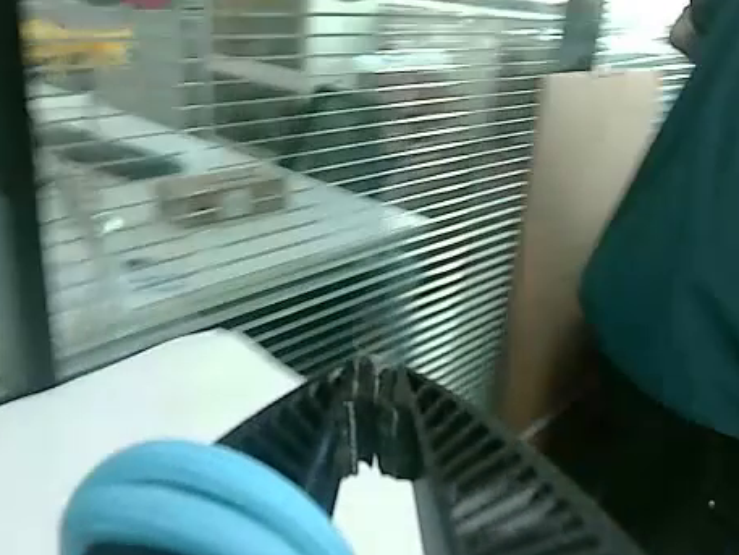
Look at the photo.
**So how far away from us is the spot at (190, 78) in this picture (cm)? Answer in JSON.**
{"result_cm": 75.1}

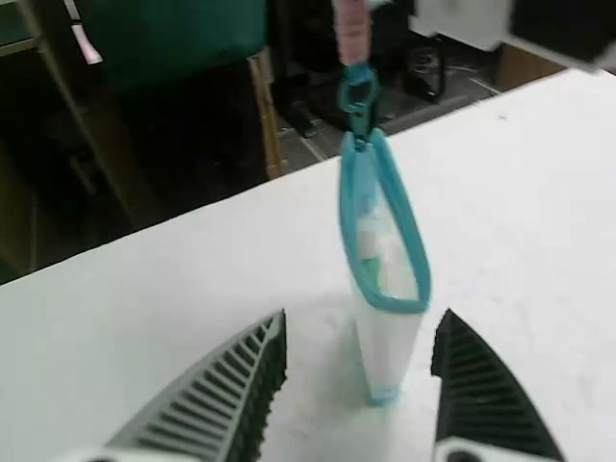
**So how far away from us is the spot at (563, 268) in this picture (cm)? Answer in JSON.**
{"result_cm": 44.7}

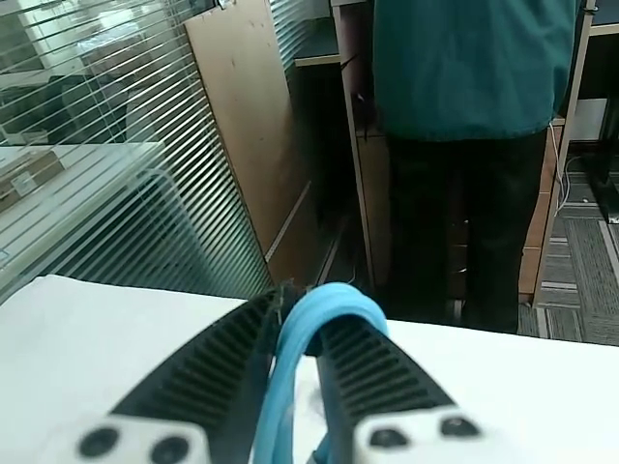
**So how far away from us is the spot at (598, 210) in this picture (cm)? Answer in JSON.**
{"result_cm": 191.9}

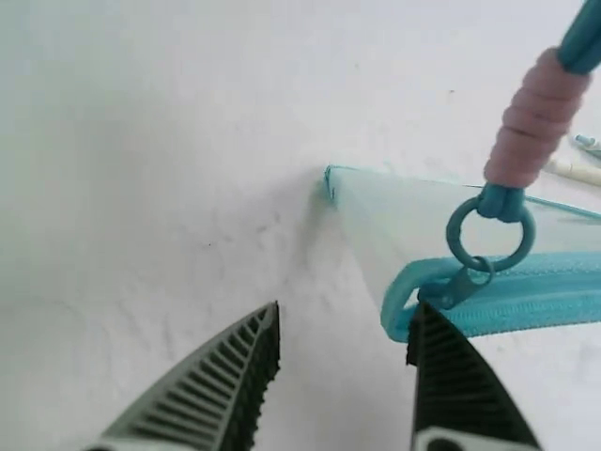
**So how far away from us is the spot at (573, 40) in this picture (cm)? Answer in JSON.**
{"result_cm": 10.3}

